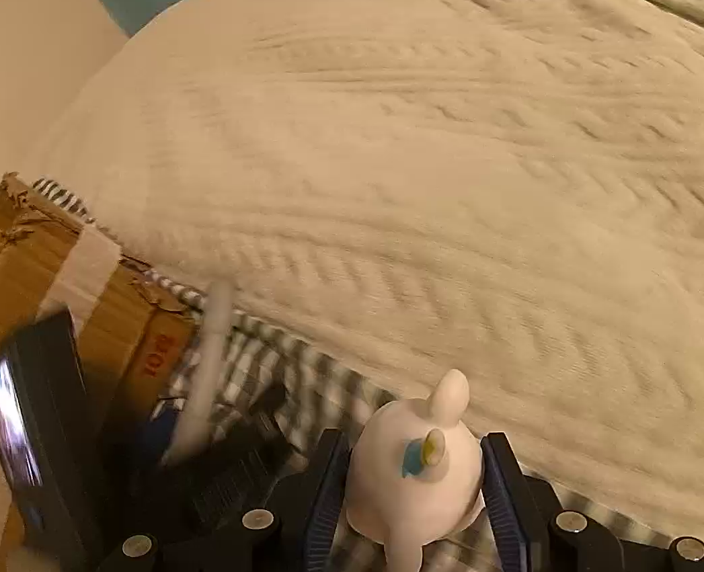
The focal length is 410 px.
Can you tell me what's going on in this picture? A black two-fingered gripper holds a white rounded figurine beside a large cream textured cover and a checked cloth, with a cardboard box and some blurry dark objects at the left.
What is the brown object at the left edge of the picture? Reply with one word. Box
Say the depth of the small white toy animal near (415, 480). Round it. Answer in a sentence. That's 9 cm.
Which is nearest the camera out of the point at (372, 454) and the point at (536, 505)? Tell me briefly. the point at (536, 505)
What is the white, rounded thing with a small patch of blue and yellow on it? It looks like a small white toy or figurine, possibly an animal.
Say whether the point at (442, 486) is located less than 14 cm from the camera that shot this. Yes or no? Yes.
Tell me how far it is between the point at (536, 505) and the point at (363, 458). Round it. Answer in a sentence. I get 5 cm.
